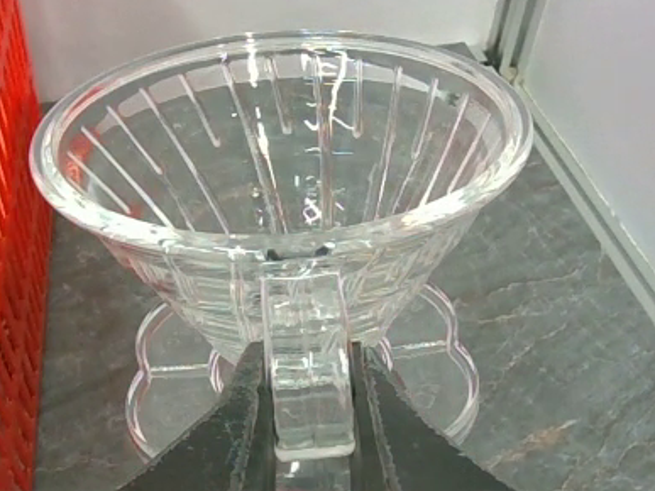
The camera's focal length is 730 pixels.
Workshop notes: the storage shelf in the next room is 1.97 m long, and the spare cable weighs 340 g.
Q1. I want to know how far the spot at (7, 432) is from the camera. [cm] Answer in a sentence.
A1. Its depth is about 33.4cm.

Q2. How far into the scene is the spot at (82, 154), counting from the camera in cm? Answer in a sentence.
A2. It's 16.5cm away.

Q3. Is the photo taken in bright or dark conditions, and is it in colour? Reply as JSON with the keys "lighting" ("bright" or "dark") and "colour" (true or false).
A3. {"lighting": "bright", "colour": true}

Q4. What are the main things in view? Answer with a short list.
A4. clear ribbed dripper, dark gripper fingers, red perforated object, grey marbled surface, white walls

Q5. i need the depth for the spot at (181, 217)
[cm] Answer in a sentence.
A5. It's 18.6cm away.

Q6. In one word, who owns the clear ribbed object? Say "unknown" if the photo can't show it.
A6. Unknown

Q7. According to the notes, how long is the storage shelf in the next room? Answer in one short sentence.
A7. The storage shelf is 1.97 m long.

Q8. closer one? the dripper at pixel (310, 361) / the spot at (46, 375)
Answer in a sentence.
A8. The nearer one is the dripper at pixel (310, 361).

